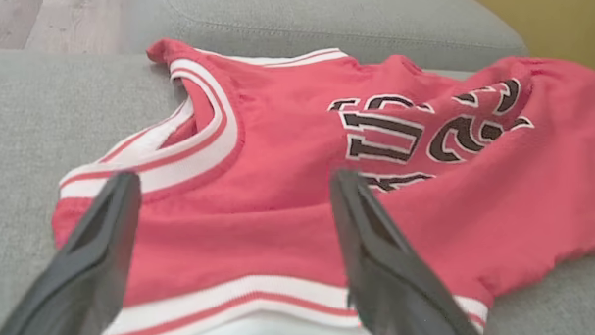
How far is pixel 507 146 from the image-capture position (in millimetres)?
293

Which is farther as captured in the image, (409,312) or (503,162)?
(503,162)

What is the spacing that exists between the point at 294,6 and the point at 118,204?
1.851 feet

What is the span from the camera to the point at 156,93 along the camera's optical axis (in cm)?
30.8

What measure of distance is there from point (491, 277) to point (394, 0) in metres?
0.550

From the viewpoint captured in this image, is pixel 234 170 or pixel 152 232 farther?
pixel 234 170

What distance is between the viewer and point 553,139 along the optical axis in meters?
0.342

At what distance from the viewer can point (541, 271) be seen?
23.2 centimetres

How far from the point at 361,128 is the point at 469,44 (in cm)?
49.5

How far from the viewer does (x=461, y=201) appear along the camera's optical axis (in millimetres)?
252

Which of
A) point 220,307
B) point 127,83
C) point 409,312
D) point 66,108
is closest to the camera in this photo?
point 409,312

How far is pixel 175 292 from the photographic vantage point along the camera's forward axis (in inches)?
7.02

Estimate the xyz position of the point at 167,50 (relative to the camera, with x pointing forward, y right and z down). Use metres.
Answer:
(0.327, -0.092, -0.083)

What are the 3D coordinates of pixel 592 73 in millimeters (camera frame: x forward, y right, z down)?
(411, 236, -76)

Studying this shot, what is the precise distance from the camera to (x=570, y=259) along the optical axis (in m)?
0.252

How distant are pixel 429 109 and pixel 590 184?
114 mm

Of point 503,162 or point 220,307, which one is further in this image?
point 503,162

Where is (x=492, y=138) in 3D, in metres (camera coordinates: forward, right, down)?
(0.309, 0.118, -0.018)

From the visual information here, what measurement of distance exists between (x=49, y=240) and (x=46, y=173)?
0.150ft

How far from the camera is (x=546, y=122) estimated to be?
34.3 cm

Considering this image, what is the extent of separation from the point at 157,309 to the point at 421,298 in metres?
0.123

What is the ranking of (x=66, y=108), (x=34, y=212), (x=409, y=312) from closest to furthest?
1. (x=409, y=312)
2. (x=34, y=212)
3. (x=66, y=108)

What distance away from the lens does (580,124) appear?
37.2 centimetres
